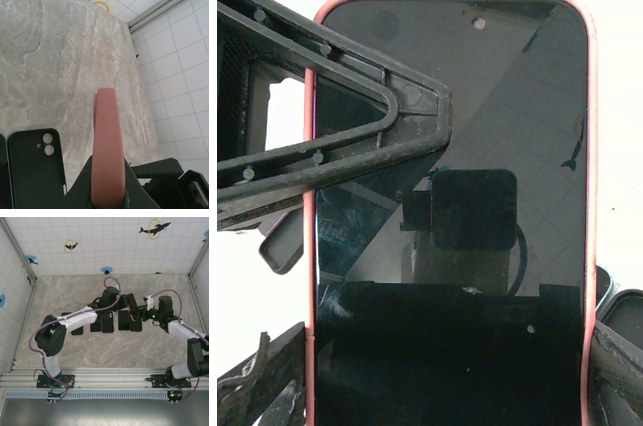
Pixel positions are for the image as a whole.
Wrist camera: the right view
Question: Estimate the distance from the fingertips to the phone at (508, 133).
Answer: Approx. 5.7 cm

